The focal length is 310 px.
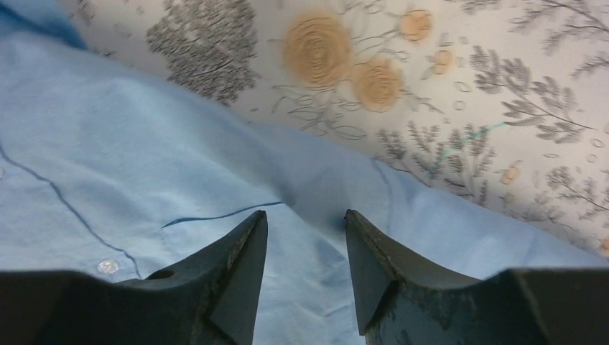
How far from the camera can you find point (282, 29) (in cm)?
16.6

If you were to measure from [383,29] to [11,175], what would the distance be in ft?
0.70

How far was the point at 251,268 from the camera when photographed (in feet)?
0.36

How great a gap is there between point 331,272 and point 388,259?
13.3cm

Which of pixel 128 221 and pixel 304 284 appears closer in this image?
pixel 128 221

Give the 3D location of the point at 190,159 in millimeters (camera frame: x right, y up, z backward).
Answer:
(-61, 8, -162)

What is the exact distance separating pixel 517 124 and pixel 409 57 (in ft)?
0.30

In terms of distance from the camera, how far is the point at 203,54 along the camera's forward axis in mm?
166

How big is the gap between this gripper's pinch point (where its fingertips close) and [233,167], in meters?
0.05

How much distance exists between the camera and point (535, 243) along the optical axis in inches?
8.18

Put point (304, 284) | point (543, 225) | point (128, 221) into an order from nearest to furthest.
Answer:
point (128, 221) → point (304, 284) → point (543, 225)

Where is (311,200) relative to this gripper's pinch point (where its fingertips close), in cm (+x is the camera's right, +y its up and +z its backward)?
(0.3, 0.4, -3.1)

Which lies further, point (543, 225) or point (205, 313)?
point (543, 225)

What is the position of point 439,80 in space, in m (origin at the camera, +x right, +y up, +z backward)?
(0.079, 0.057, -0.187)

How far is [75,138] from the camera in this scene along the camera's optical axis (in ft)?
0.50

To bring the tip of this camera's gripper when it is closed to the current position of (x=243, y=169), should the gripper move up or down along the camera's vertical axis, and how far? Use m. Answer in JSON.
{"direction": "up", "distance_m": 0.022}

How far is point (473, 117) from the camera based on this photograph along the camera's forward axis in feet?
0.65

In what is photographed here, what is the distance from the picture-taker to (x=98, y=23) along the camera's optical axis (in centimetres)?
15.4

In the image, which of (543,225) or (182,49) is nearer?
(182,49)

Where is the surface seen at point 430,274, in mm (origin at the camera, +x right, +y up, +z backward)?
(28, -22, -70)

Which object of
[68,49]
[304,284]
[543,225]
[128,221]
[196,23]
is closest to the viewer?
[68,49]

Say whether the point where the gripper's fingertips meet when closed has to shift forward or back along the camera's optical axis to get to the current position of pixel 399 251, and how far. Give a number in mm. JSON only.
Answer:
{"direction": "back", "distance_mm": 58}

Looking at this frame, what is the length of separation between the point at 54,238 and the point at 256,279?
0.468 feet

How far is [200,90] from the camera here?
17.3cm

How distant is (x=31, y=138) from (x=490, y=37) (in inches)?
9.97

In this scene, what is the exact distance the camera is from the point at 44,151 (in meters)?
0.16

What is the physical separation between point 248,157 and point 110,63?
7.6 centimetres
